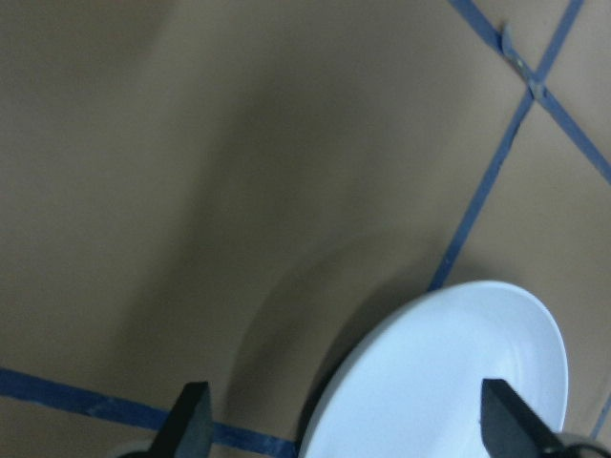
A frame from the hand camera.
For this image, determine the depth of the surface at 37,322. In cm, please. 16.2
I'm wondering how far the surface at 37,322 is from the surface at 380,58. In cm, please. 18.0
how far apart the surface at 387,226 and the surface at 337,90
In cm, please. 7.3
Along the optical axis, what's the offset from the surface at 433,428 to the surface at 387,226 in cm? -4.8
